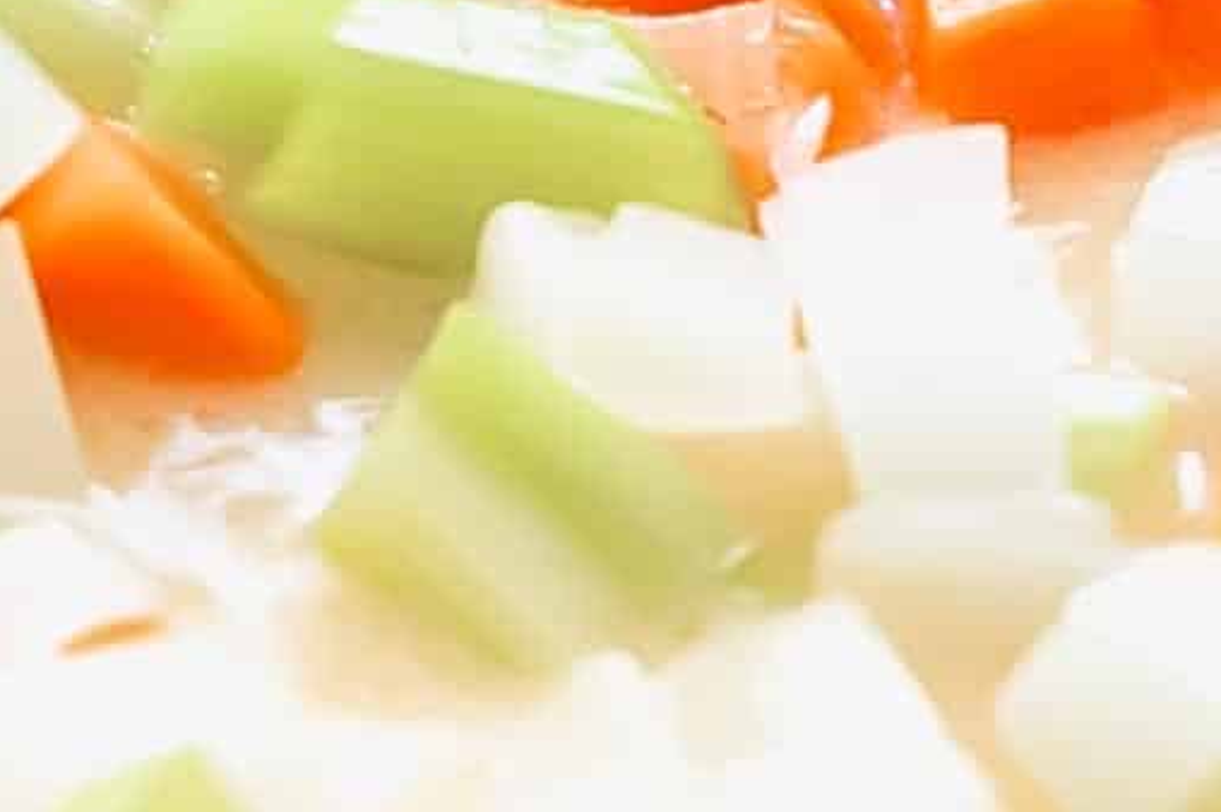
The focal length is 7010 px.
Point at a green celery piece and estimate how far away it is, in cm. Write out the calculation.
Pixel: (479, 126)
Endpoints: (280, 135), (707, 118)
Apparent size = sqrt((707 - 280)**2 + (135 - 118)**2) = 427 px
Real size ~ 1.5 cm
Depth = focal length * real size / apparent size = 7010 * 1.5 / 427 = 24.6 cm
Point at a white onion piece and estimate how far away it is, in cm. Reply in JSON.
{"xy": [1195, 693], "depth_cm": 22.3}
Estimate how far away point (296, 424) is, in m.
0.243
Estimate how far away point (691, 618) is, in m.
0.233
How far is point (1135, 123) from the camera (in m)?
0.253
